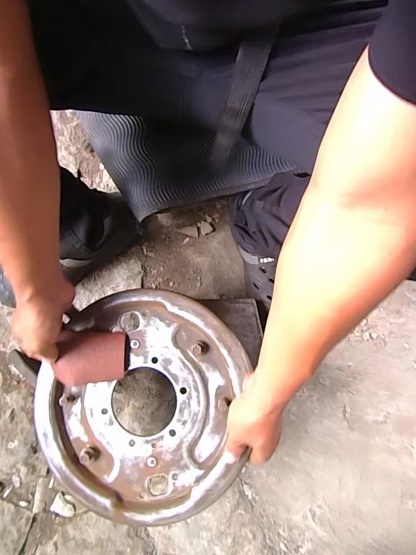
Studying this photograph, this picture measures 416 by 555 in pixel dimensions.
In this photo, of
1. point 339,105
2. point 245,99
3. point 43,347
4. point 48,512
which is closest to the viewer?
point 339,105

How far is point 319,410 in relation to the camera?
56.7 cm

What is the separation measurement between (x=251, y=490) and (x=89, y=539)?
0.931ft

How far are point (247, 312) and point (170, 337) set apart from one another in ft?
0.467

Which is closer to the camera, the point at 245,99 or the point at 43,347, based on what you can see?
the point at 245,99

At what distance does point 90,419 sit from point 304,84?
0.461m

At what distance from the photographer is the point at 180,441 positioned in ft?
1.353

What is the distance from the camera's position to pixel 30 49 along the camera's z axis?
23.6 centimetres

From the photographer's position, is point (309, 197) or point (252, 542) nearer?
point (309, 197)

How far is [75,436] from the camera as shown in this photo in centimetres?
42.7

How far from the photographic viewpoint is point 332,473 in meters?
0.543

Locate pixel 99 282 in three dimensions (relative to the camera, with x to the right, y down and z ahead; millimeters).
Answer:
(-203, 10, 580)

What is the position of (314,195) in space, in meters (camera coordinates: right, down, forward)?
(0.076, -0.059, 0.223)

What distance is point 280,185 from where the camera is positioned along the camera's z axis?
42.8 cm

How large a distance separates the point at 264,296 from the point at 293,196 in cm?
18.3

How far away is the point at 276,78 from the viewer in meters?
0.263

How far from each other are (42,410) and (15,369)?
18.2cm

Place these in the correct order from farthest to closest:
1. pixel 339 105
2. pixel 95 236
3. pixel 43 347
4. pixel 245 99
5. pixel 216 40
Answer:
1. pixel 95 236
2. pixel 43 347
3. pixel 245 99
4. pixel 216 40
5. pixel 339 105

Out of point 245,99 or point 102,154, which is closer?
point 245,99

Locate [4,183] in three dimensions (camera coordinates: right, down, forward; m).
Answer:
(-0.169, -0.077, 0.258)

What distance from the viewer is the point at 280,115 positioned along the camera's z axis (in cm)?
28.1

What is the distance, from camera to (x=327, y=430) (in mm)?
558

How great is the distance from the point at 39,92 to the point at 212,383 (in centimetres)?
36.9
